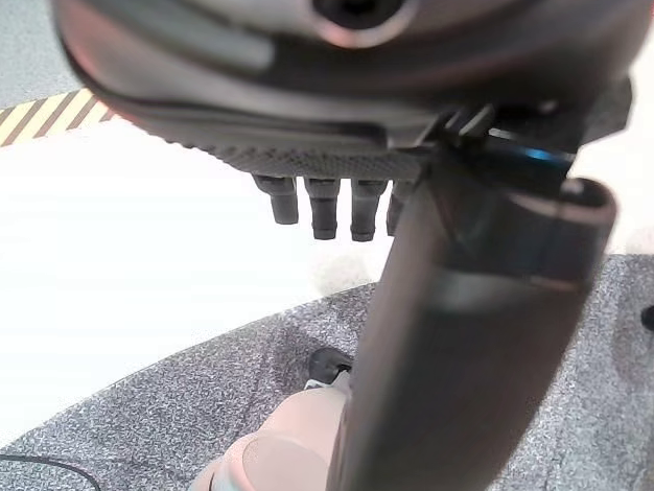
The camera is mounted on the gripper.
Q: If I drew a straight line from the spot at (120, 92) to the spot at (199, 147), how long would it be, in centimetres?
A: ~1.8 cm
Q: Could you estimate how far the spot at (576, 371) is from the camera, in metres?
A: It's 0.498 m away.
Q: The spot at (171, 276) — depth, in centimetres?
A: 53.5 cm or so.
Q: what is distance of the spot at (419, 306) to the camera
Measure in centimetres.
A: Looks like 7.8 cm.
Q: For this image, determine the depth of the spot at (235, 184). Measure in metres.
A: The spot at (235, 184) sits about 0.568 m away.
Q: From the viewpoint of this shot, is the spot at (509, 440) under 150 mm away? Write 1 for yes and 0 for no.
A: 1
